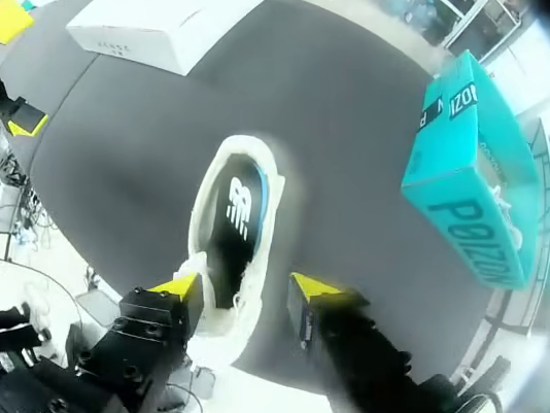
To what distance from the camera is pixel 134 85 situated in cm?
28.3

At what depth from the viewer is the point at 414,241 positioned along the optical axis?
30.7 centimetres

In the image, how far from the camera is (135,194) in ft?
0.889

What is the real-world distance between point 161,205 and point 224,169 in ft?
0.442

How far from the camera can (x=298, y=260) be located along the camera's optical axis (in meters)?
0.286

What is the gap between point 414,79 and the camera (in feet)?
1.121

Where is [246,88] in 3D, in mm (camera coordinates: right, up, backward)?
(-40, 183, -300)

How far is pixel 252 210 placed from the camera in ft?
0.663

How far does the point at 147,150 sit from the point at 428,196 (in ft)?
1.392

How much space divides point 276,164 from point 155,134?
0.190 m

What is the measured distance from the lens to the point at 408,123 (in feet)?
1.069

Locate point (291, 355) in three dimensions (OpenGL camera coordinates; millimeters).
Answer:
(33, -226, -274)

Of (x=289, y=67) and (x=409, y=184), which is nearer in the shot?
(x=409, y=184)

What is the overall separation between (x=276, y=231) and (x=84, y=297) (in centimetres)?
105.5

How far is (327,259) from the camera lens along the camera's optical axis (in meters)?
0.290

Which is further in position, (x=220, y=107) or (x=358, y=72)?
(x=358, y=72)

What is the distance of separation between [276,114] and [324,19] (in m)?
0.296

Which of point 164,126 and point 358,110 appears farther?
point 358,110

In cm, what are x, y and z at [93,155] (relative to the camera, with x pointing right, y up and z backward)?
(-30.6, 8.5, -26.7)

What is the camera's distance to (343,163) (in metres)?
0.304

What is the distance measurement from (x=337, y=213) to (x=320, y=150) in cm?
9.2
